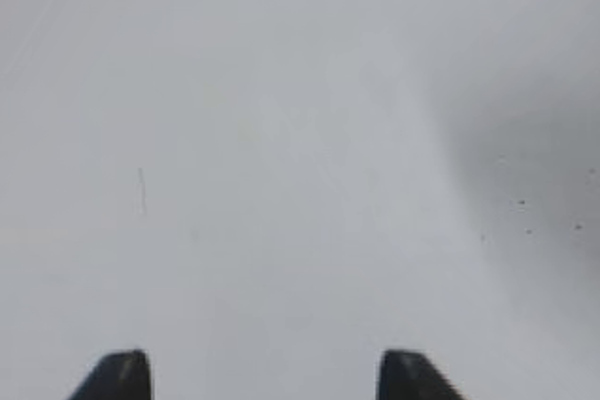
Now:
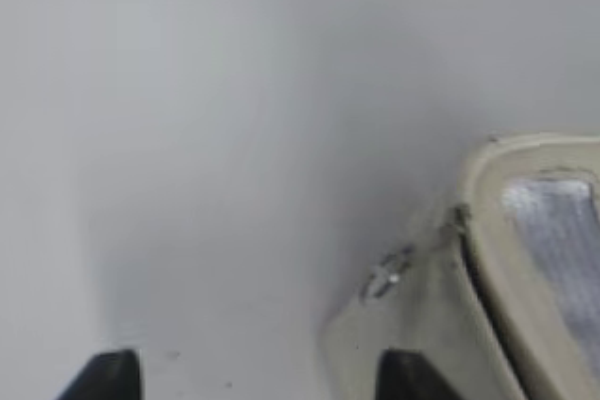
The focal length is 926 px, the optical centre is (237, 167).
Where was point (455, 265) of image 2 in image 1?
out of view
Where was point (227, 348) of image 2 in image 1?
[567, 198]
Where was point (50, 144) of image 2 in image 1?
[391, 49]
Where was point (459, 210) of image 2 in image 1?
out of view
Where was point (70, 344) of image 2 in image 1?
[418, 192]
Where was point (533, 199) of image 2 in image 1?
out of view
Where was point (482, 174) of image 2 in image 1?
out of view
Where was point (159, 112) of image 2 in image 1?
[489, 22]
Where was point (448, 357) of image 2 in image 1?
out of view
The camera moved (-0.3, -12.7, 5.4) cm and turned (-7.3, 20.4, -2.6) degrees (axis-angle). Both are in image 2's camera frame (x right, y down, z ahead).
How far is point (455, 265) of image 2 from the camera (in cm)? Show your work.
Same point in image 1: out of view, so can't triangulate
Depth by eye ≈ 32.6 cm
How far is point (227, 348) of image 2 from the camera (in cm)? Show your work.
Same point in image 1: (567, 198)
Lens distortion: small
Corrected for the turn = (567, 198) rotated by (7.3, -20.4, 2.6) degrees = (225, 87)
Shift in y = 87 - 348 = -261 px
Pixels from centre = 87 - 167 = -80 px
Depth = (focal length * move down - pixels from centre * move ahead) / shift = (926 * (-12.7) - (-80) * 5.4) / (-261) = (-11760.2 - (-432)) / (-261) = -11328.2 / (-261) = 43.4 cm
